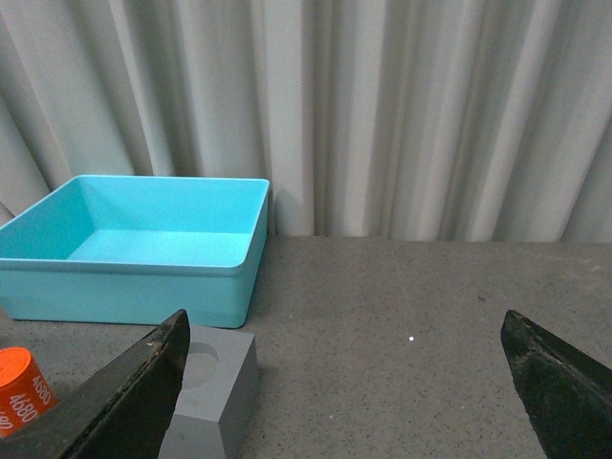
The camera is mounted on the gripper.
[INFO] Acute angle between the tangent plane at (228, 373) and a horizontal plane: 1 degree
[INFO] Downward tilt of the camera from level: 30 degrees
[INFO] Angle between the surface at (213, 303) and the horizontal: 85 degrees
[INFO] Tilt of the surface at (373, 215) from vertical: 0 degrees
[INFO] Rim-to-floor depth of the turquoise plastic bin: 9.6cm
